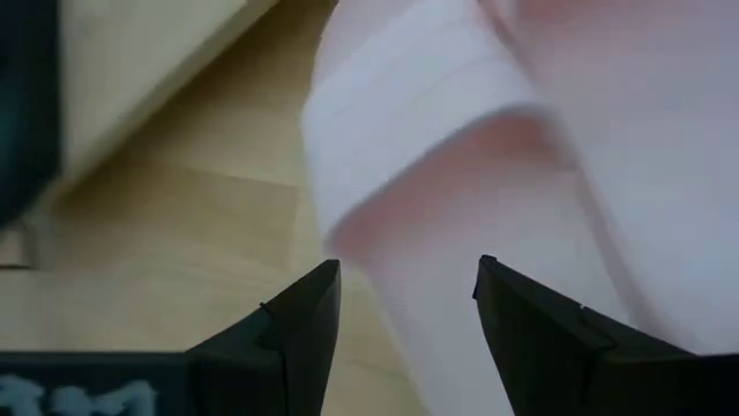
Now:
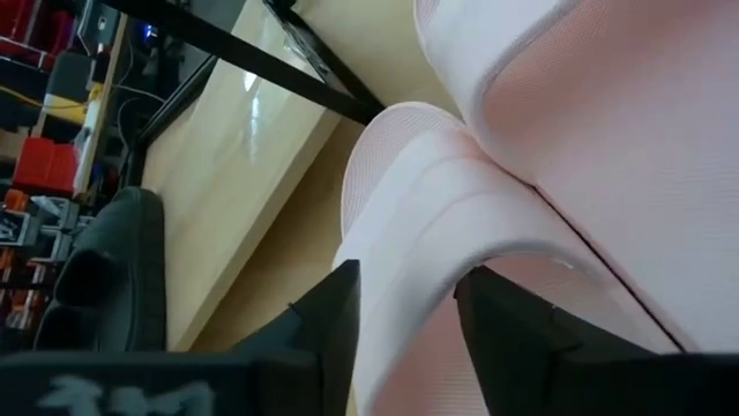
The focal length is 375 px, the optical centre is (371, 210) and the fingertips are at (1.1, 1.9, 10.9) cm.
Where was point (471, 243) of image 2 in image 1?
[485, 104]
